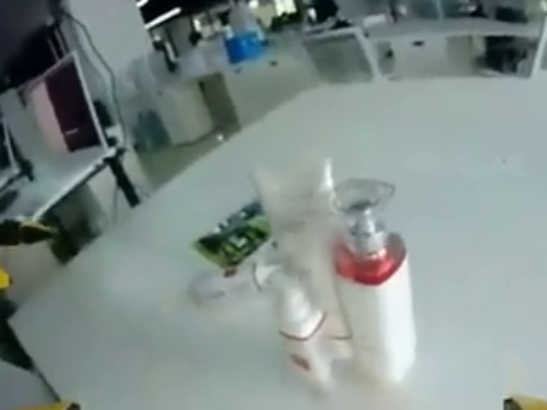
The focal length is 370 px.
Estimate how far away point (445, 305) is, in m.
0.324
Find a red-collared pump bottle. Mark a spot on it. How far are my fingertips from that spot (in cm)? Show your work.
Where the fingertips would meet: pixel (320, 397), depth ≈ 12.8 cm
Red-collared pump bottle: pixel (371, 253), depth ≈ 20.7 cm
Ahead = object depth - fingertip depth = 20.7 - 12.8 = 7.9 cm
Right of the fingertips ≈ 3.5 cm
Down from the fingertips ≈ -5.2 cm
Straight-line distance = √(ahead² + right² + down²) = √(7.9² + 3.5² + (-5.2)²) = 10.1 cm
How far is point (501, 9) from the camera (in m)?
2.109
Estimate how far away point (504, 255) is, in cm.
34.8
